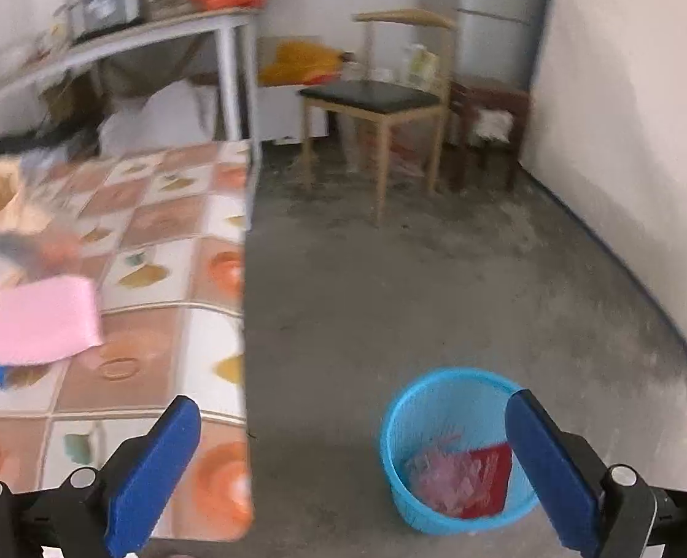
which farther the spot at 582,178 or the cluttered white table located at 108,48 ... The spot at 582,178
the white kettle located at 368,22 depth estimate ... Not visible
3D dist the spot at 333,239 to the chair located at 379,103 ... 45 centimetres
